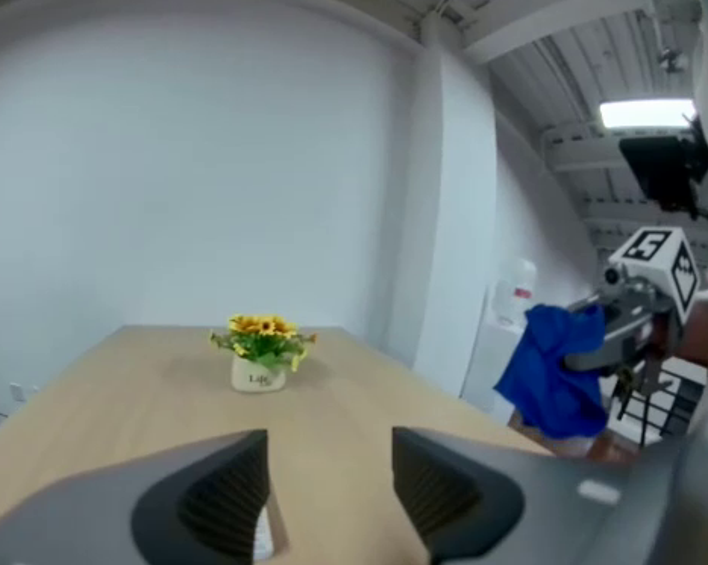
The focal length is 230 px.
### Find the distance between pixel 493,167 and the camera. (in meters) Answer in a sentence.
Measured from the camera, pixel 493,167 is 1.135 meters away.

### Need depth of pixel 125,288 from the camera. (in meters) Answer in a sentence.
Seen from the camera, pixel 125,288 lies at a depth of 0.601 meters.

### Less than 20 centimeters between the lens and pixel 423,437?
yes

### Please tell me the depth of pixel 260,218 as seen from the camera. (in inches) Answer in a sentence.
Pixel 260,218 is at a depth of 33.0 inches.

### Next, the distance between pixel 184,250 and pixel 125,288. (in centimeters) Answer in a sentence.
The actual distance between pixel 184,250 and pixel 125,288 is close to 27.6 centimeters.

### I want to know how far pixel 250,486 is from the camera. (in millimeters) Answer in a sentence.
From where the picture was taken, pixel 250,486 is about 71 millimeters away.

